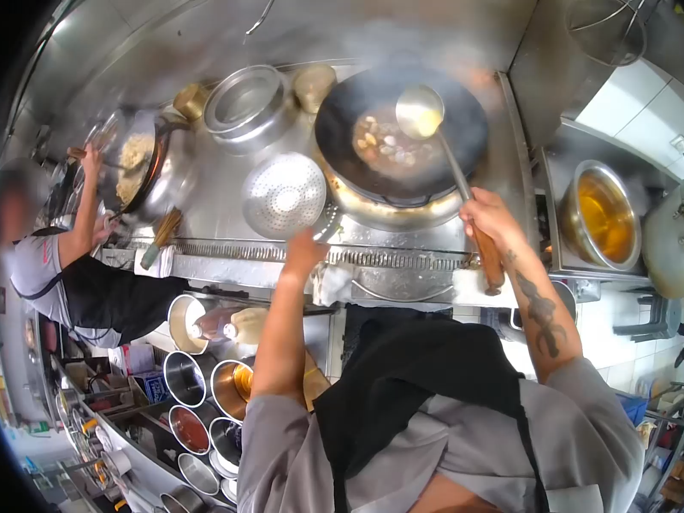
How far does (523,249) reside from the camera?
312 millimetres

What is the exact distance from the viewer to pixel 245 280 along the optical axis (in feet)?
2.445

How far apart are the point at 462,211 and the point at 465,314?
3.708ft

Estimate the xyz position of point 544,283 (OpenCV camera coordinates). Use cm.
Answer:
(29.5, 3.8, 29.9)

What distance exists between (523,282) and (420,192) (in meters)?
0.371

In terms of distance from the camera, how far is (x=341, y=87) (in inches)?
25.10

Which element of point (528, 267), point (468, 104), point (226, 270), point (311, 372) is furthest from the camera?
point (311, 372)

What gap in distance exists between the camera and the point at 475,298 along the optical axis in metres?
0.626

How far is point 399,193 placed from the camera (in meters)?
0.633

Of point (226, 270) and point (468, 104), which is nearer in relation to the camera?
point (468, 104)

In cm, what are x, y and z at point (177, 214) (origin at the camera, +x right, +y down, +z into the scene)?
(-65.7, -16.6, 88.4)

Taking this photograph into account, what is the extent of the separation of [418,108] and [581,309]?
131.0 cm

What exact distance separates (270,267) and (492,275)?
601mm

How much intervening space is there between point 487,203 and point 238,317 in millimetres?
562

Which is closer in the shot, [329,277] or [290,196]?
[329,277]

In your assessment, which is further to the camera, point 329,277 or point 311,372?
point 311,372

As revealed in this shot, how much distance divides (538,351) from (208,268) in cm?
87.6

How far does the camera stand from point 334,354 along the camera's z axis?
1368mm

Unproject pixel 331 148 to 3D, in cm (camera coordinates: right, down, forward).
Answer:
(-3.2, -28.9, 65.9)

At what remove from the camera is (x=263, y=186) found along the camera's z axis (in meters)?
0.770

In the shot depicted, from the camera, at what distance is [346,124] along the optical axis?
0.673 meters

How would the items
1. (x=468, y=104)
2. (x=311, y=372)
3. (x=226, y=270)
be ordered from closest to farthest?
(x=468, y=104)
(x=226, y=270)
(x=311, y=372)

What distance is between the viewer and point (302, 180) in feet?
2.513
